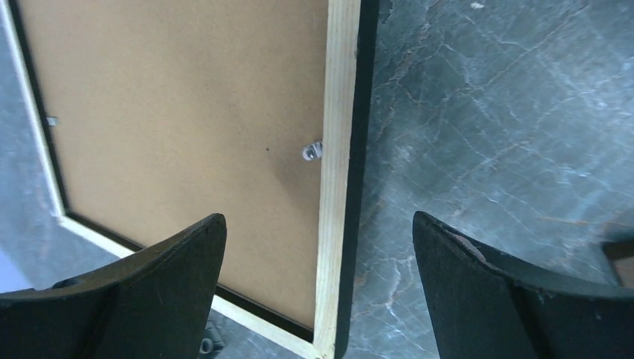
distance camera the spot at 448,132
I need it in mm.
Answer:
176
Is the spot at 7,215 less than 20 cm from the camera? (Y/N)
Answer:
N
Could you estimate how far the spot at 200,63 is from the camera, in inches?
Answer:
8.6
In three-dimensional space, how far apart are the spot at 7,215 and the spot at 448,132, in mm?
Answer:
563
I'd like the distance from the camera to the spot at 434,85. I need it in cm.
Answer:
17.2
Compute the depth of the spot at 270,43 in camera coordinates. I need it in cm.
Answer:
19.0
